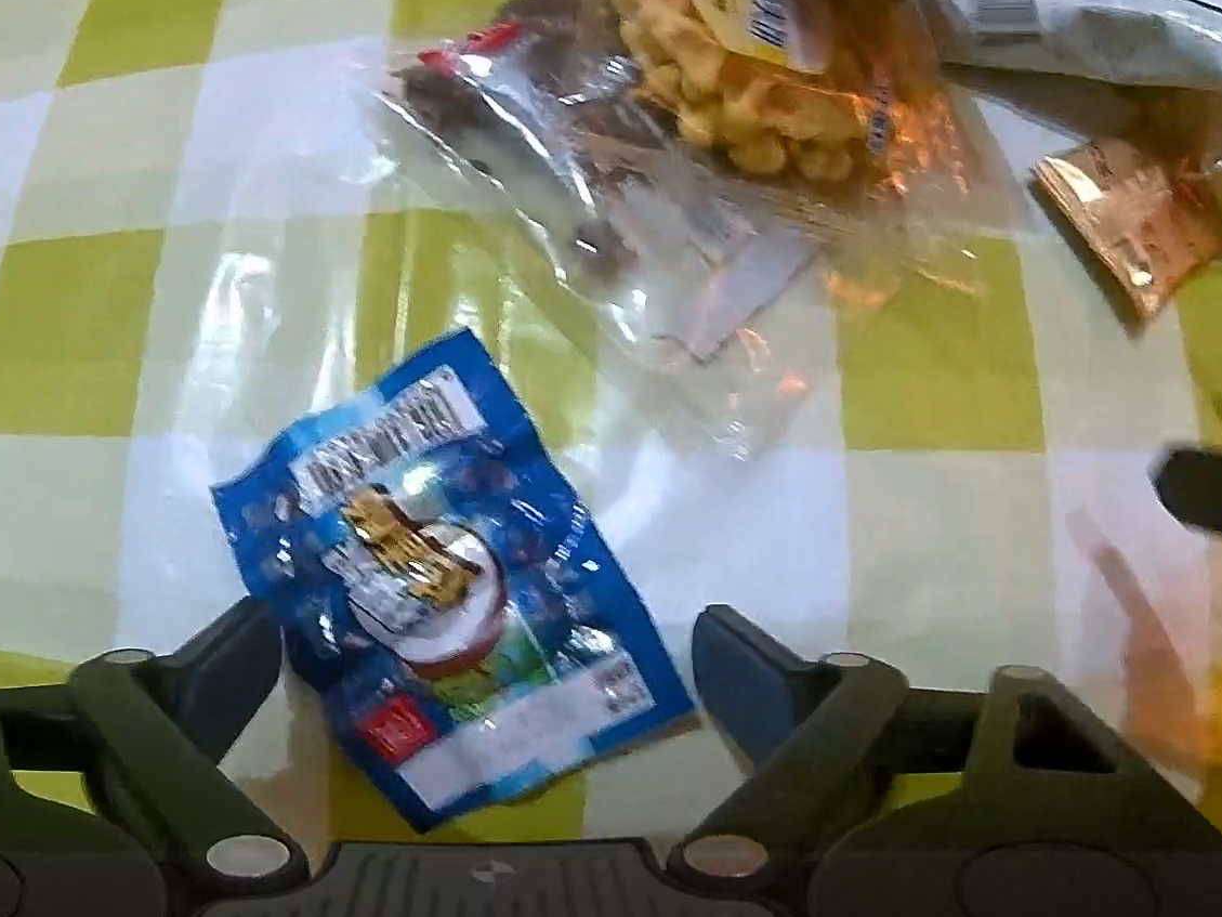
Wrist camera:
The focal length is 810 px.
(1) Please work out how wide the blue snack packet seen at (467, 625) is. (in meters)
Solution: About 0.066 m.
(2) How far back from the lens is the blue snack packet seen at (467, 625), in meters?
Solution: The blue snack packet seen at (467, 625) sits about 0.152 m away.
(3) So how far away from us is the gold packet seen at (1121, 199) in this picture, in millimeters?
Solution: I'd say 163 mm.
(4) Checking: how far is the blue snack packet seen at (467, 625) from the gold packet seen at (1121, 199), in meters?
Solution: Around 0.202 m, point to point.
